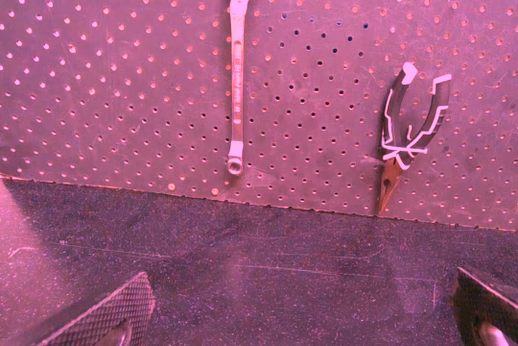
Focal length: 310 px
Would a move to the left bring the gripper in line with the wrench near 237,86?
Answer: Yes
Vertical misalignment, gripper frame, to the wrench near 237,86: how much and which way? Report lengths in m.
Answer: 0.013 up
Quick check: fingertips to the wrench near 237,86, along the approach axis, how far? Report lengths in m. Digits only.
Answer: 0.243
